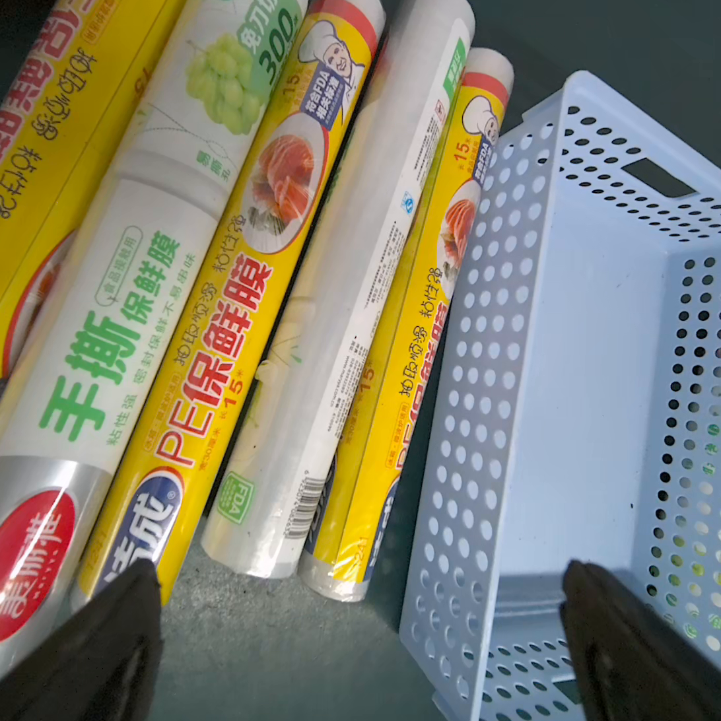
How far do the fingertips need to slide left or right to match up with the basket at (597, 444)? Right by 19.0 centimeters
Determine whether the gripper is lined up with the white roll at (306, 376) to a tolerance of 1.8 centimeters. Nope
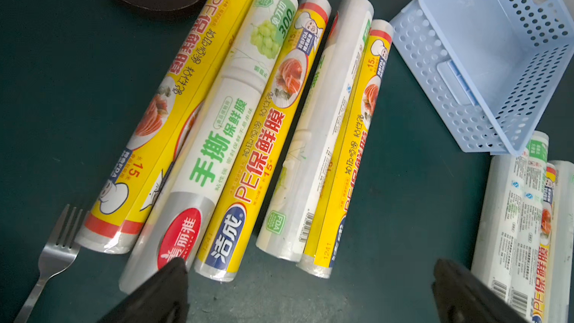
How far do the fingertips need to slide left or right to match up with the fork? Left by 21.0 centimeters
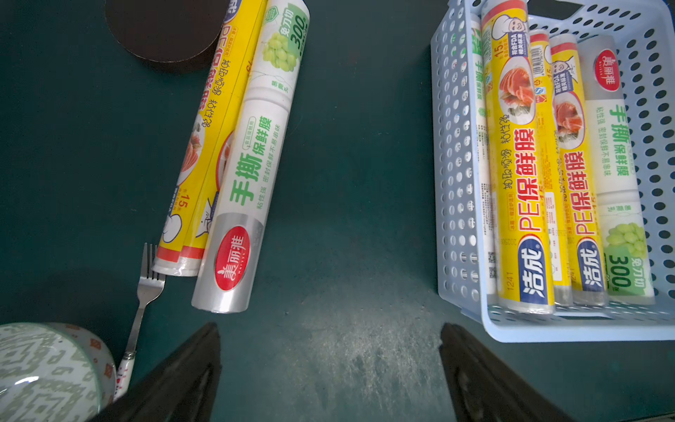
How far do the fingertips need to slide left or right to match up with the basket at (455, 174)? Right by 12.6 centimeters
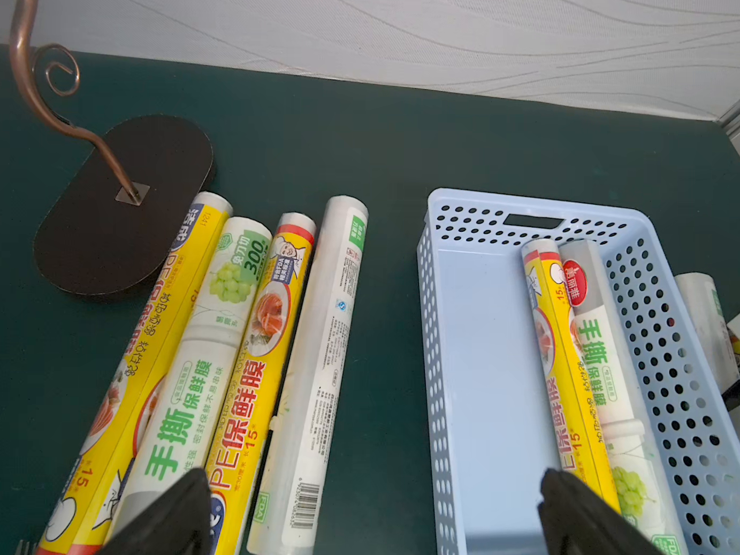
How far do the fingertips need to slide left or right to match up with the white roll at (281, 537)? Left by 7.0 centimeters
